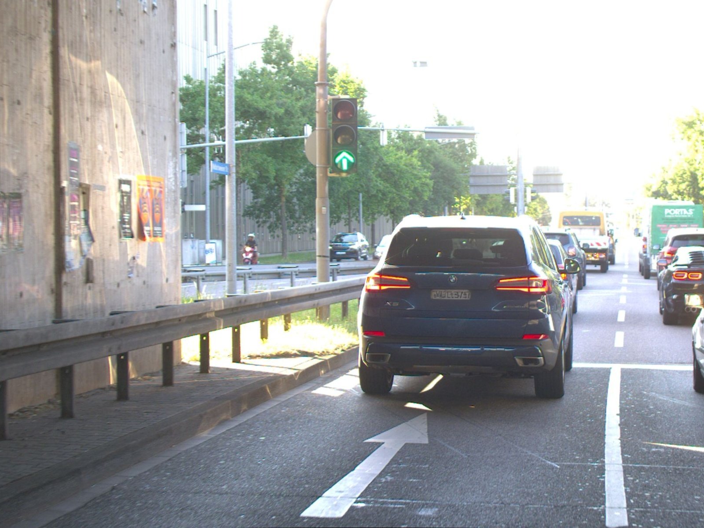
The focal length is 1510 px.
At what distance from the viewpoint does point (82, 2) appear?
13.0m

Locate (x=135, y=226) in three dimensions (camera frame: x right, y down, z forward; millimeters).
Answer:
(-2085, -362, 14541)

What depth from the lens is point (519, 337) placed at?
525 inches

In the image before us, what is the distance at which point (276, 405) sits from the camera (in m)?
13.8

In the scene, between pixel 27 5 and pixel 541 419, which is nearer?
pixel 27 5

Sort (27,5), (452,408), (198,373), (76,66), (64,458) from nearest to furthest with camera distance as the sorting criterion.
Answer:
(64,458)
(27,5)
(76,66)
(452,408)
(198,373)

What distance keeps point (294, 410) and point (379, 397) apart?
41.5 inches

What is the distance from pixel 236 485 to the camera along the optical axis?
9.41 m

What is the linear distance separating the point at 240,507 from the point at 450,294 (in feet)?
16.5

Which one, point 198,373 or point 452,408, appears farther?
point 198,373

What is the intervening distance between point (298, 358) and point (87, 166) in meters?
4.72

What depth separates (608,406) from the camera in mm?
13985

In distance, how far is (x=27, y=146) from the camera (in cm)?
1177

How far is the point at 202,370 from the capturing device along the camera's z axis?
1588cm

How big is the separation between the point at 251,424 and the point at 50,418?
1.73m

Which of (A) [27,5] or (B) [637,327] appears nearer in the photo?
(A) [27,5]

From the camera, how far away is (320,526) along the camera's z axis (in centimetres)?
819

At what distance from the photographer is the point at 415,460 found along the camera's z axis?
10.5 metres

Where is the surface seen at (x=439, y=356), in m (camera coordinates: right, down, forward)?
(0.77, 0.82, 13.35)

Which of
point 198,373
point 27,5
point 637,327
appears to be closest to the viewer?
point 27,5

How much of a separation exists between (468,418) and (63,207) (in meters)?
3.88

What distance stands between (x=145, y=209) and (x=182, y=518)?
6.83 m

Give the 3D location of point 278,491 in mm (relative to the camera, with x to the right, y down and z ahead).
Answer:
(-447, 1381, 9217)
